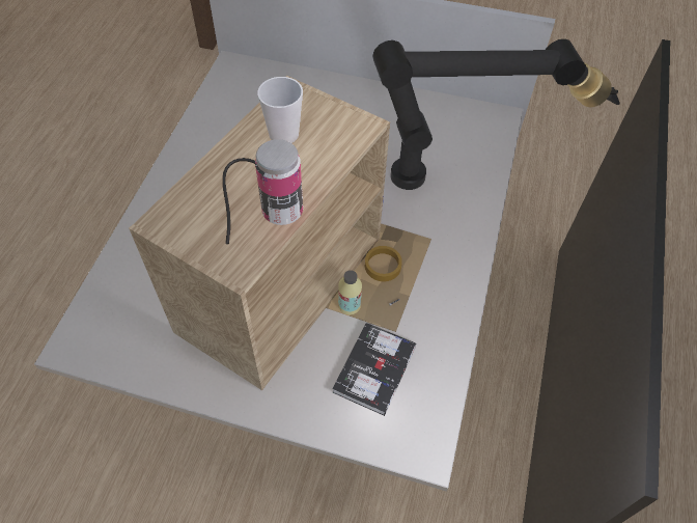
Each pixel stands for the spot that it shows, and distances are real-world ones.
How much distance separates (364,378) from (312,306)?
222mm

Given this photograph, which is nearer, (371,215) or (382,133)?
(382,133)

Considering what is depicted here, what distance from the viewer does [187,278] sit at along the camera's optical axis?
1.23 meters

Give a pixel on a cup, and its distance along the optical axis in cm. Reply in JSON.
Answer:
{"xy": [284, 116], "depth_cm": 126.2}

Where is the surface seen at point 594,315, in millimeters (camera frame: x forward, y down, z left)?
(1711, 138, -622)

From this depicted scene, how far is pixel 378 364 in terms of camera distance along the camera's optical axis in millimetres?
1498

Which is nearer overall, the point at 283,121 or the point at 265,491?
the point at 283,121

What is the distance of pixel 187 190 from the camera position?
1.27 meters

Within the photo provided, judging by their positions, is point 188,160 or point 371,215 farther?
point 188,160

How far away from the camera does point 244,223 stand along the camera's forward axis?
4.019ft

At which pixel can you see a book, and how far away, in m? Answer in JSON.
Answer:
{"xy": [374, 368], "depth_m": 1.492}

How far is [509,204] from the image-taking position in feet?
8.62

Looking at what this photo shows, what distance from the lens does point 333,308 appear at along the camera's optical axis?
1599 mm

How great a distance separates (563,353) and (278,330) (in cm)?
90.4

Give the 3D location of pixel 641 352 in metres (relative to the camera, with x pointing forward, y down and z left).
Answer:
(1.279, 0.171, -0.552)

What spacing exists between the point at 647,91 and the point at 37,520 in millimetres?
2077

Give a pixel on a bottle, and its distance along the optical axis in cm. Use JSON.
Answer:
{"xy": [350, 293], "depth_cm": 151.3}

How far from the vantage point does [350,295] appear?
151.6 cm

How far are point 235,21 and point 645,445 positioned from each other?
5.256 feet

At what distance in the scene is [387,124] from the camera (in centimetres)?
137.4
